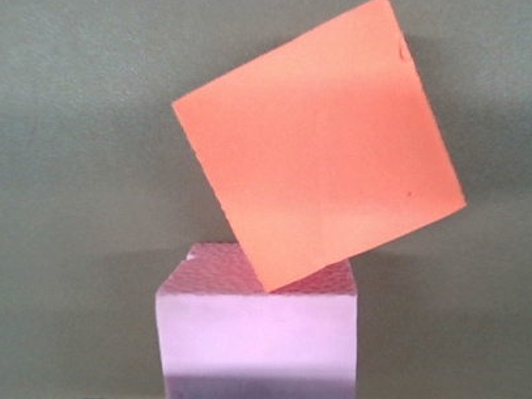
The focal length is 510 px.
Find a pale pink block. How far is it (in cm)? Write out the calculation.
Pixel: (260, 363)
Edge pixels: (163, 359), (356, 361)
Span in the image = sqrt((356 - 163)^2 + (361 - 359)^2) = 193 px
Actual span: about 5.7 cm
Depth = focal length * actual span / span in the image = 510 * 5.7 / 193 = 15.1 cm
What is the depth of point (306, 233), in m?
0.140
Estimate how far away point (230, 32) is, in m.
0.184
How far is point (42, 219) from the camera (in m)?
0.204
